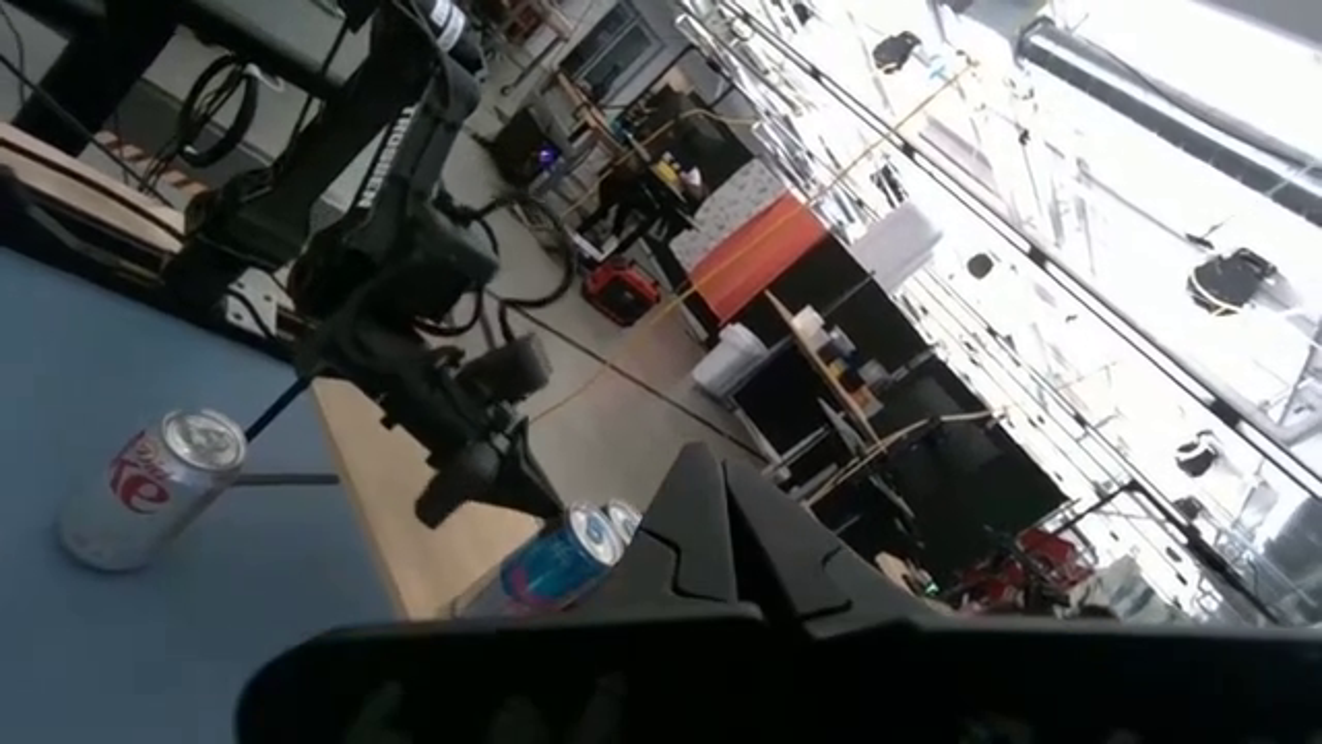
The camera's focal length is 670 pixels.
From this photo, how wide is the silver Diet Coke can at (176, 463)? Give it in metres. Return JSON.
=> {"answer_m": 0.062}
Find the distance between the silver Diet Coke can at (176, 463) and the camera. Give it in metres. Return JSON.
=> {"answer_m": 0.429}
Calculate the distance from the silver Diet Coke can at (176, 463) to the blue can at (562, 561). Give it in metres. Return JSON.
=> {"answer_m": 0.258}
